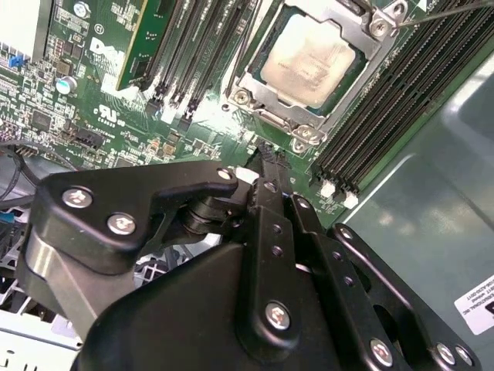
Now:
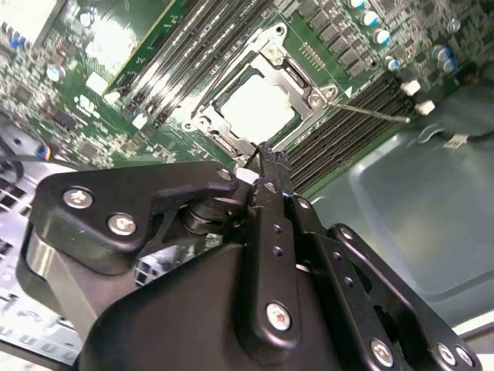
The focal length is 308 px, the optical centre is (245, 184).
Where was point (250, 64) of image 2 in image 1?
[285, 3]
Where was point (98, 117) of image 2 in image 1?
[123, 125]
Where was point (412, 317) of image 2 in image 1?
on the gripper
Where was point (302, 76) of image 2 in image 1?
[355, 0]
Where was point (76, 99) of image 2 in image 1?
[96, 110]
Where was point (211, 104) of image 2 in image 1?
[247, 72]
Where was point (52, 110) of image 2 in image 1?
[74, 131]
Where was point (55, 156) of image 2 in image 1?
hidden
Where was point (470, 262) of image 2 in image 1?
out of view
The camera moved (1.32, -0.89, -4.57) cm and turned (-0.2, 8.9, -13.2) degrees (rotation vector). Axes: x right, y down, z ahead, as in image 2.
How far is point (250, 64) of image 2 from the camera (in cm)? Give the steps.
Match in image 1: (285, 3)
Lens distortion: small
Corrected for the turn = (285, 3) rotated by (0.2, -8.9, 13.2) degrees = (277, 13)
Parallax in y = 13 − 64 = -51 px
Pixels from centre = 13 − 184 = -171 px
Depth = (focal length × move down − pixels from centre × move ahead) / parallax = (308 × (-0.89) − (-171) × (-4.57)) / (-51) = (-274.12 − 781.47) / (-51) = -1055.59 / (-51) = 20.7 cm
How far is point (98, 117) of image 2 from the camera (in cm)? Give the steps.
Match in image 1: (123, 125)
Lens distortion: small
Corrected for the turn = (123, 125) rotated by (0.2, -8.9, 13.2) degrees = (83, 85)
Parallax in y = 85 − 117 = -32 px
Pixels from centre = 85 − 184 = -99 px
Depth = (focal length × move down − pixels from centre × move ahead) / parallax = (308 × (-0.89) − (-99) × (-4.57)) / (-32) = (-274.12 − 452.43) / (-32) = -726.55 / (-32) = 22.7 cm
